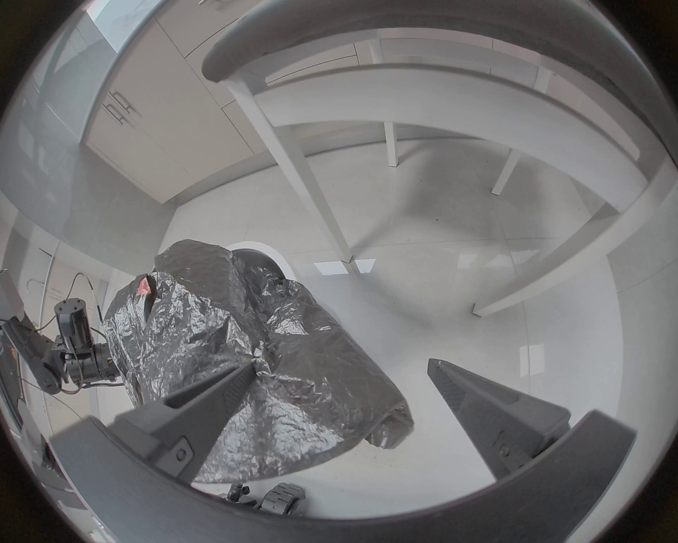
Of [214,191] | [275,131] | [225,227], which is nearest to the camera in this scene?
[275,131]

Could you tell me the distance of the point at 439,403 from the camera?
295 mm

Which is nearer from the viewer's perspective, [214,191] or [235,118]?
[235,118]

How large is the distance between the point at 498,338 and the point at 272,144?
1.730 feet

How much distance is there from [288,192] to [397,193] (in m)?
0.38

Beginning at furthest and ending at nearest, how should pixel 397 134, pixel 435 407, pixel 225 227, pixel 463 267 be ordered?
pixel 225 227 → pixel 397 134 → pixel 463 267 → pixel 435 407

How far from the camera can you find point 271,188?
0.67 metres

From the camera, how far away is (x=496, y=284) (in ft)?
1.12

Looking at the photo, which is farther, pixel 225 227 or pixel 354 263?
pixel 225 227

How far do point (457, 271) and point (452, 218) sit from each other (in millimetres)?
149

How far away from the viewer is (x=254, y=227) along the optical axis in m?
0.61

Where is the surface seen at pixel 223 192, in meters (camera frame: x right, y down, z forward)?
(-0.574, -0.395, 0.779)

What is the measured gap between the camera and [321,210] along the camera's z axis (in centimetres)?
27.8

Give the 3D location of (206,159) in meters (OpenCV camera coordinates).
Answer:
(-0.558, -0.476, 0.596)

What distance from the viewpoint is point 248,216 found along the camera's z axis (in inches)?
25.27

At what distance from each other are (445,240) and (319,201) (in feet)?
1.09

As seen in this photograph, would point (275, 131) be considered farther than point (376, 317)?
No

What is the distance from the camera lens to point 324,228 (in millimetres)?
324

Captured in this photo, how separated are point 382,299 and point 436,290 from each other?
123 mm

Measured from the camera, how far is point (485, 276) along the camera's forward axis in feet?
1.17

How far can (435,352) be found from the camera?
1.102 feet

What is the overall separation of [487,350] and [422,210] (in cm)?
37.6

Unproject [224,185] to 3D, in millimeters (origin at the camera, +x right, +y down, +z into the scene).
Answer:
(-592, -448, 803)
